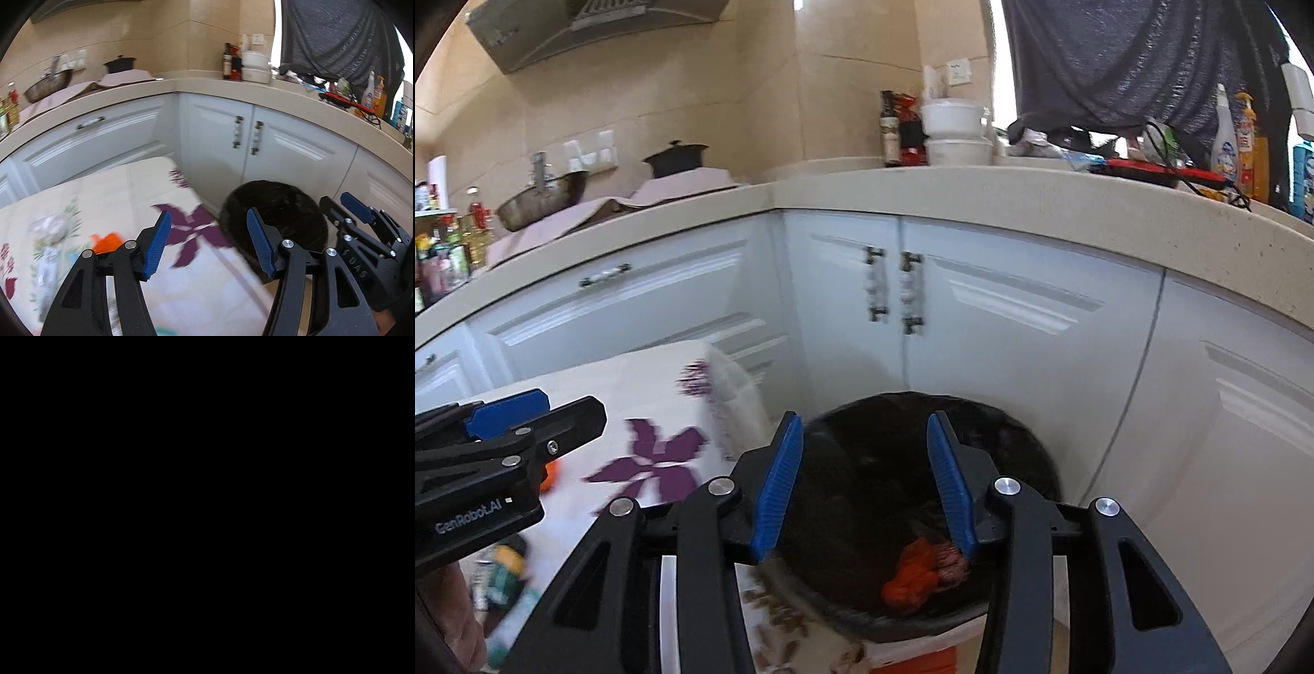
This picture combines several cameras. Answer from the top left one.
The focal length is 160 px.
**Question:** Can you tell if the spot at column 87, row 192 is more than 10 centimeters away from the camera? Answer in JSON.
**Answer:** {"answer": true}

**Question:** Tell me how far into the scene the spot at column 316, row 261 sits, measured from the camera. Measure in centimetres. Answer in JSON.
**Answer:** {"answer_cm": 6.2}

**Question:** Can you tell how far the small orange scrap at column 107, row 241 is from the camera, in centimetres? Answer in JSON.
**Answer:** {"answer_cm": 15.1}

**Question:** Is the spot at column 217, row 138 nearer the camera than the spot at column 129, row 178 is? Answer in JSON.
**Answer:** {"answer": false}

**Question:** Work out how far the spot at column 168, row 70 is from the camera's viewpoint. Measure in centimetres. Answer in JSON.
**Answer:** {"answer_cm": 80.6}

